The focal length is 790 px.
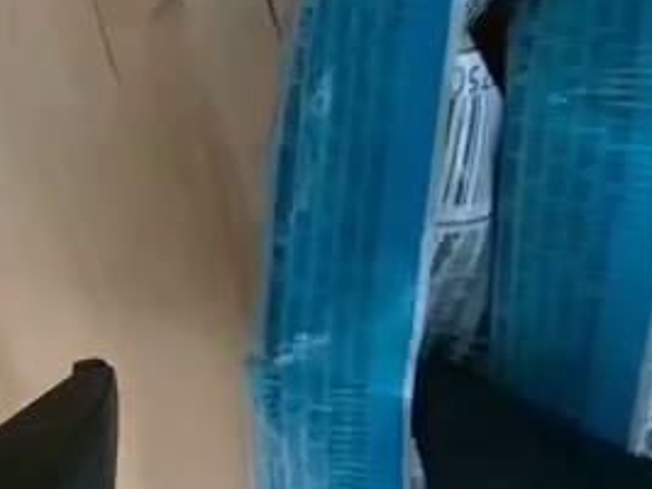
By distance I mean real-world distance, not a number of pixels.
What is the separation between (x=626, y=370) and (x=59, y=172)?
7.8 cm

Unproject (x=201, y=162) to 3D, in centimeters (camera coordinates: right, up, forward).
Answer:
(-1.8, 1.2, 11.2)

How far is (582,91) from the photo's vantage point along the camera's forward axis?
8.4 centimetres

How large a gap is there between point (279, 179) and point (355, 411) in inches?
1.08

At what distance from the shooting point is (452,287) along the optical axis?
3.64 inches

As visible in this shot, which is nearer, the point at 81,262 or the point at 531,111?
the point at 531,111

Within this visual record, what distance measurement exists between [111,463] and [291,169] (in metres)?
0.041

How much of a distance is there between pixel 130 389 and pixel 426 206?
62 mm

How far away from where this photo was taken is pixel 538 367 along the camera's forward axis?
0.092 m

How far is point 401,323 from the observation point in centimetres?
8.7

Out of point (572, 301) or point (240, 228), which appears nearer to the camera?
point (572, 301)

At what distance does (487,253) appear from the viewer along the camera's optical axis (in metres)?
0.093

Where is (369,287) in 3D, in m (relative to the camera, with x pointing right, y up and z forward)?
(0.004, -0.005, 0.086)

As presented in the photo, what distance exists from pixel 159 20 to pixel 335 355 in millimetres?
52

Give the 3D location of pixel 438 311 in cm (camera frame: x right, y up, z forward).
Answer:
(1.2, -0.8, 9.3)

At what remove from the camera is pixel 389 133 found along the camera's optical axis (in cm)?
8.2

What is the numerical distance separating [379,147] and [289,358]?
1.01 inches

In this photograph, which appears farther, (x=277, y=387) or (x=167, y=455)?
(x=167, y=455)

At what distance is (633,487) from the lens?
73 mm

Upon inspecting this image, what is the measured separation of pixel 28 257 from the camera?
116mm

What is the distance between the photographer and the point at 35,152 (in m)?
0.112
